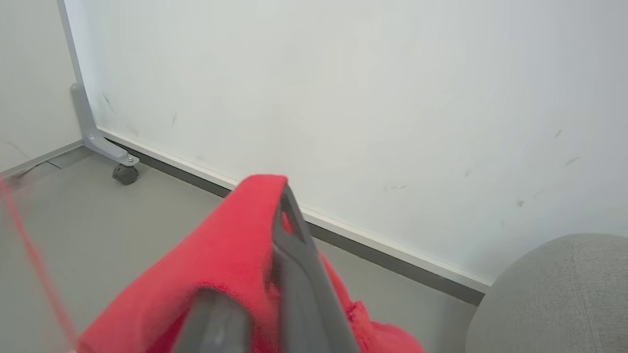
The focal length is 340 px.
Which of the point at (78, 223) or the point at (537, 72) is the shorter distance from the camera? The point at (537, 72)
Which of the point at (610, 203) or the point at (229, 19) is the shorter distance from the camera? The point at (610, 203)
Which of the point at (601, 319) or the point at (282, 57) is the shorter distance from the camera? The point at (601, 319)
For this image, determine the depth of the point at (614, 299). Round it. 33cm
